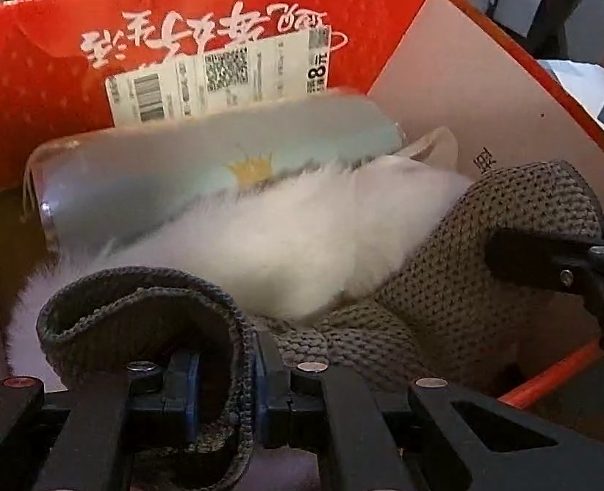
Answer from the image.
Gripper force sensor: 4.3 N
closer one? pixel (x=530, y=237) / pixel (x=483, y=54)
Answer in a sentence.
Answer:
I'd say pixel (x=530, y=237).
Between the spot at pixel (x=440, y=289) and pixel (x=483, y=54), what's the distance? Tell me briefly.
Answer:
~0.160 meters
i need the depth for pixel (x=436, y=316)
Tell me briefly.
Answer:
About 0.197 meters.
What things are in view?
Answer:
red box, shiny pouch, white fluffy item, grey knitted fabric, black gripper parts
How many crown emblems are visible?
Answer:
There is one crown emblem.
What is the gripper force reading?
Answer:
4.3 N
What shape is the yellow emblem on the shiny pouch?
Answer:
a crown
